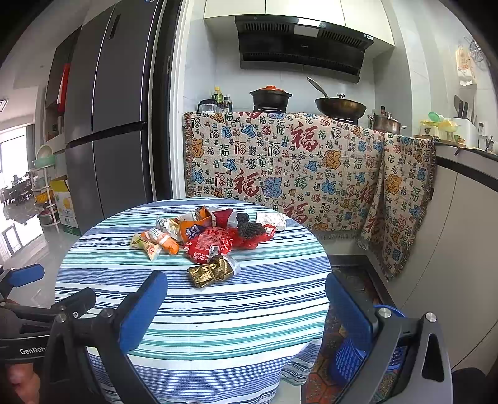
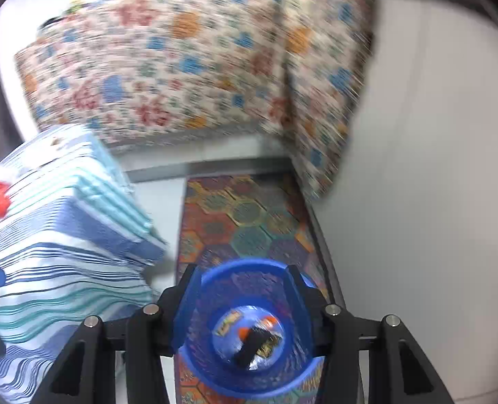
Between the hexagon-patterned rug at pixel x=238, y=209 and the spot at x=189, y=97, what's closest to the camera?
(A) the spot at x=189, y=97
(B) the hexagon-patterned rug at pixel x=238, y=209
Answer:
A
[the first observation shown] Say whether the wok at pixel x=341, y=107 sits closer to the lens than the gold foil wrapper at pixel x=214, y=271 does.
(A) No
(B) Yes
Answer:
A
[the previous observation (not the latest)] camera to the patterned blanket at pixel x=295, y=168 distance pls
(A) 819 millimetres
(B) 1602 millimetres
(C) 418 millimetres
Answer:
A
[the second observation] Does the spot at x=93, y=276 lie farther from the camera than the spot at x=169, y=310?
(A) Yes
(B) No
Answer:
A
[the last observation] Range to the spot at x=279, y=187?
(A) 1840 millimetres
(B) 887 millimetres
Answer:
B
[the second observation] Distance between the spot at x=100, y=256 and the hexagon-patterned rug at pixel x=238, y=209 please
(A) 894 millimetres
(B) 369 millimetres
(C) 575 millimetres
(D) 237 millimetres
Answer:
C
